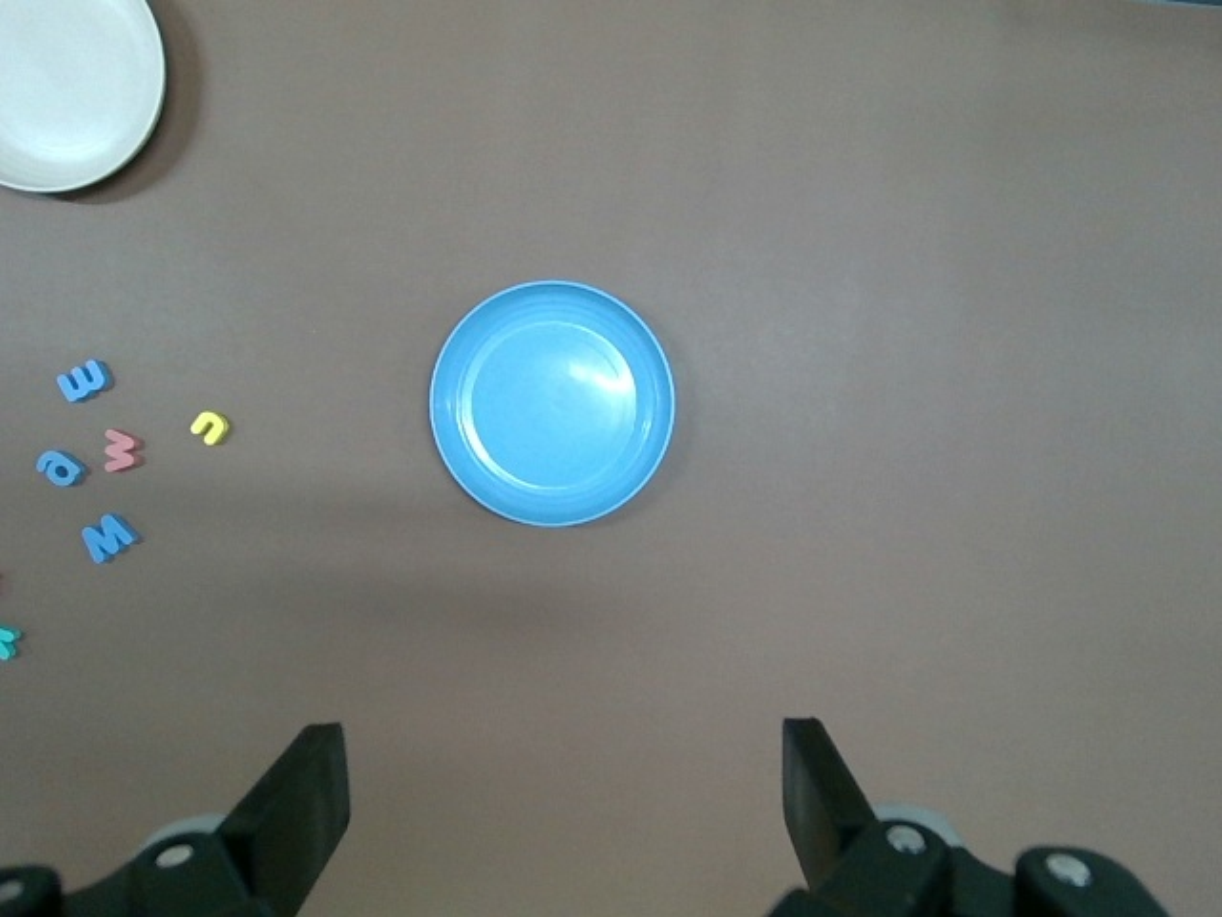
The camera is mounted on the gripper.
If I flick the blue letter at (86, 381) sideways toward whichever left-or-right border of the image is closest, does it go left or right?
=> left
For someone standing behind the camera and looking the same way, is the blue letter to their right or left?
=> left
